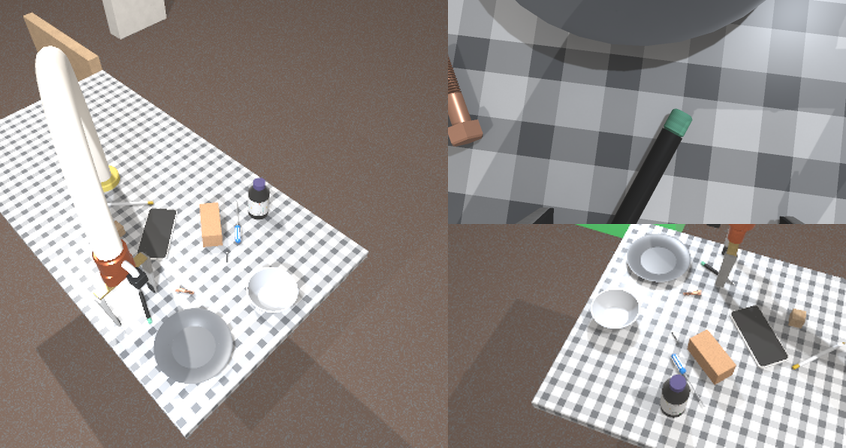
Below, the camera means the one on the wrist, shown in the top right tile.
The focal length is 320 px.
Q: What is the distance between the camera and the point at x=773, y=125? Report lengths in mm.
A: Roughly 145 millimetres
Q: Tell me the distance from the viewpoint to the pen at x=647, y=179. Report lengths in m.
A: Roughly 0.135 metres
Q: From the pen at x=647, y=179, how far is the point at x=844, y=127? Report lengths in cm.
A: Roughly 9.1 centimetres
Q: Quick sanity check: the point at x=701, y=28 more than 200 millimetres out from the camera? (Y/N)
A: N
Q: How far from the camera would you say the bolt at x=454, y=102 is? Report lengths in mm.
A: Roughly 139 millimetres
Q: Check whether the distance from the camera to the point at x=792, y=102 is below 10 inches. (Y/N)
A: Y
